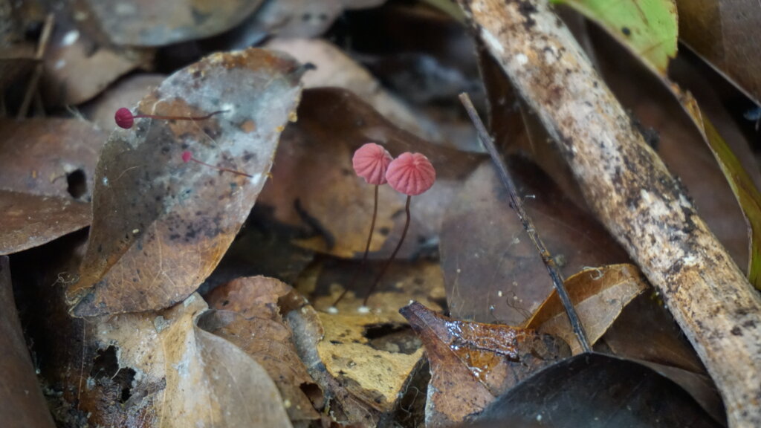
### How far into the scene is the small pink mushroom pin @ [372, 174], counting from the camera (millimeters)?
approximately 176mm

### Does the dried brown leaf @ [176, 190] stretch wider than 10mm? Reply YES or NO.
YES

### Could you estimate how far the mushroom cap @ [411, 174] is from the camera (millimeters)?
approximately 171mm

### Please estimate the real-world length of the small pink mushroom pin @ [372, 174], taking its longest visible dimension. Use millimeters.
approximately 29mm

